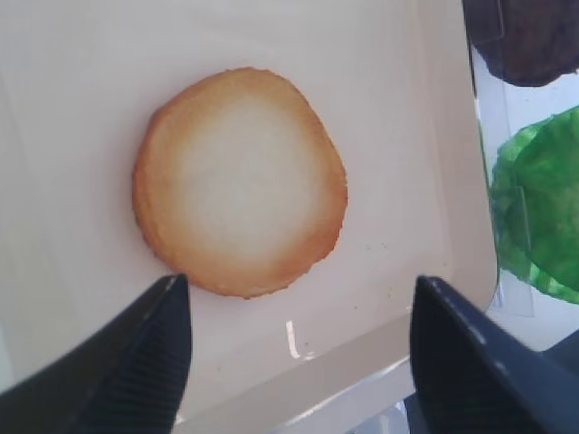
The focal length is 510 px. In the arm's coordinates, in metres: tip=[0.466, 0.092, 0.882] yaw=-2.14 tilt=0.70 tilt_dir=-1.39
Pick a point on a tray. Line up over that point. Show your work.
Tray: at (82, 41)
Where the gripper would land: (180, 267)
Error right in the picture ~ -0.036 m
Error up in the picture ~ 0.084 m
Picture right, in the arm's axes = (cos(yaw), sin(yaw)) = (cos(-2.14), sin(-2.14)) = (-0.539, -0.842)
Picture up, in the arm's axes = (-sin(yaw), cos(yaw)) = (0.842, -0.539)
Move = error right * picture right + error up * picture up = -0.036 * (-0.539, -0.842) + 0.084 * (0.842, -0.539) = (0.090, -0.015) m
Target = tip + move = (0.466, 0.092) + (0.090, -0.015) = (0.556, 0.077) m
Length of the move = sqrt(0.090**2 + (-0.015)**2) = 0.091 m
Lined up already (within 0.02 m)? 0.091 >= 0.02, so no
